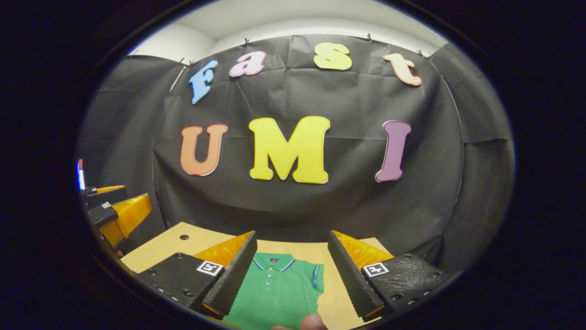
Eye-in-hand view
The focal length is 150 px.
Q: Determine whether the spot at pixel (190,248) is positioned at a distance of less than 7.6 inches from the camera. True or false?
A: False.
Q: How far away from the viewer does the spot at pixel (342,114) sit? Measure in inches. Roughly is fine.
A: 22 inches.
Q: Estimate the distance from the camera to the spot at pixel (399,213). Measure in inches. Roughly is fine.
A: 22 inches.
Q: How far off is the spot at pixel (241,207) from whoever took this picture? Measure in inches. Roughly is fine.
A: 26 inches.
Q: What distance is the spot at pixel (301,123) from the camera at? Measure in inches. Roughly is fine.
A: 23 inches.
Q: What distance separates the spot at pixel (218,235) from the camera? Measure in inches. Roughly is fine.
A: 24 inches.
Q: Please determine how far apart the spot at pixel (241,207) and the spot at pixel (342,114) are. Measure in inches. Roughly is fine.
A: 26 inches.
